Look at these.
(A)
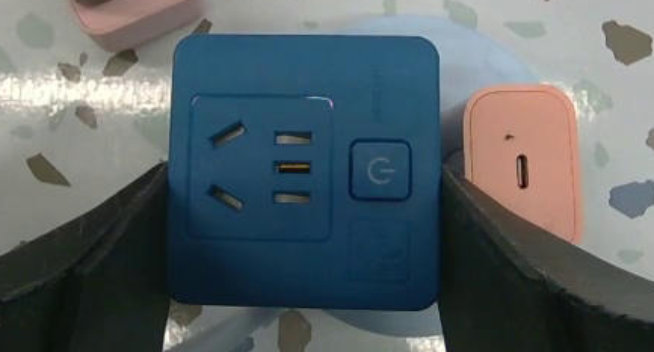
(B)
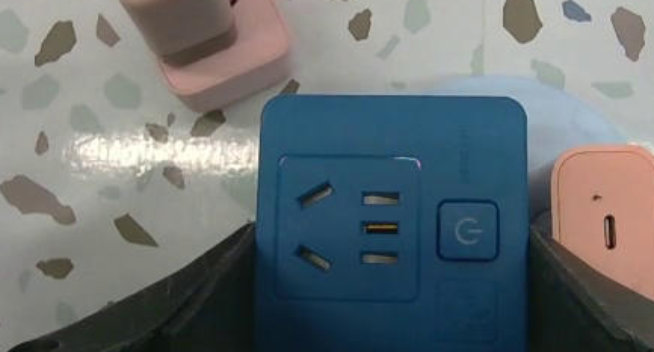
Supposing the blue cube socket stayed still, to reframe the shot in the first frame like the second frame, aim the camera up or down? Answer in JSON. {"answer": "up"}
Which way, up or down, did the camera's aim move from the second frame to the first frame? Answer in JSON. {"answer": "down"}
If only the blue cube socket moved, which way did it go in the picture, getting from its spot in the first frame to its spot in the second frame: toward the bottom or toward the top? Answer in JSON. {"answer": "toward the bottom"}
